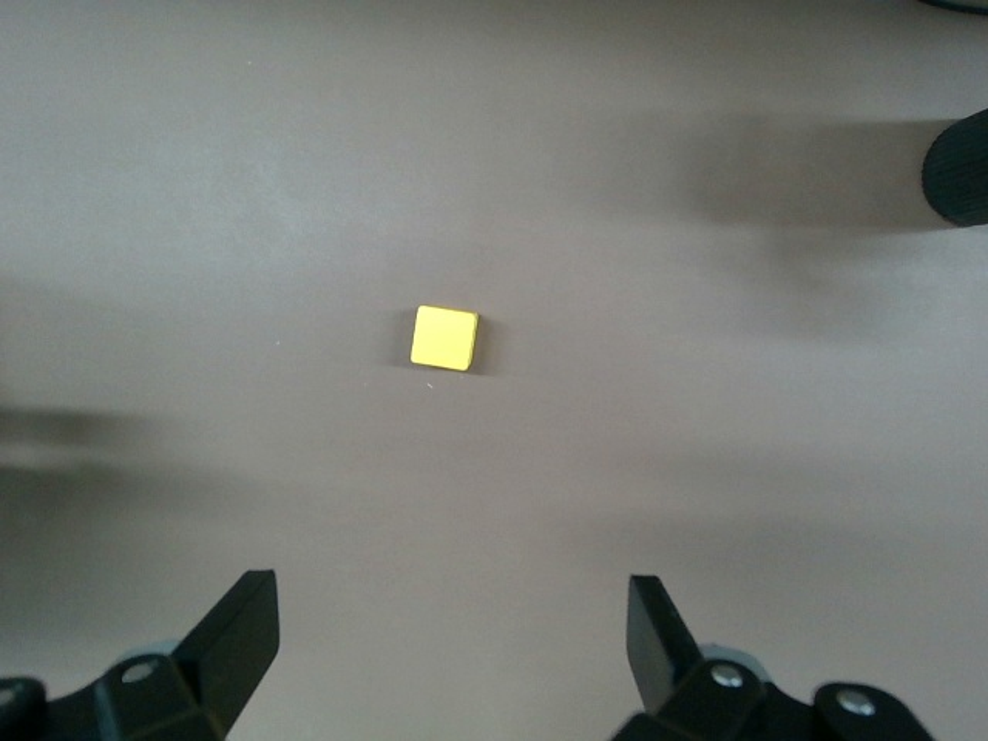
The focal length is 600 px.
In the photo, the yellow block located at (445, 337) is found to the left of the gripper.
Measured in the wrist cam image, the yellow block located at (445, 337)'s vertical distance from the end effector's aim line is 4.9 centimeters up.
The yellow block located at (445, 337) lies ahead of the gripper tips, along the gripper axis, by 35.9 centimeters.
